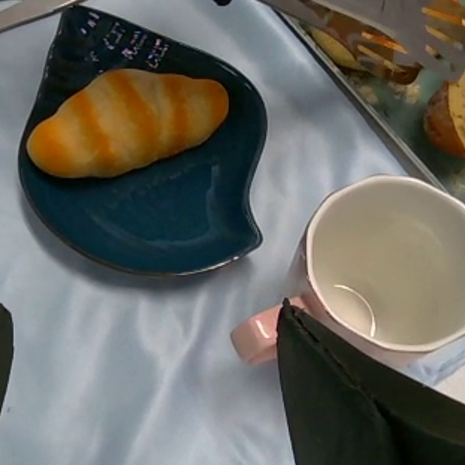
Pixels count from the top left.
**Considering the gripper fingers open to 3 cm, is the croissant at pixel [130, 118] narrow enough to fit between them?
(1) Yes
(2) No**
(2) No

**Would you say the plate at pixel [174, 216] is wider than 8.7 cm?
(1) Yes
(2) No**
(1) Yes

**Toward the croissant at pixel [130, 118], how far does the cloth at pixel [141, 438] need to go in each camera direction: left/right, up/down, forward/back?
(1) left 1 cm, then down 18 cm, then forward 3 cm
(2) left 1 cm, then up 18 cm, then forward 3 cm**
(2) left 1 cm, then up 18 cm, then forward 3 cm

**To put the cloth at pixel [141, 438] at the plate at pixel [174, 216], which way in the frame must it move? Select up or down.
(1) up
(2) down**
(1) up

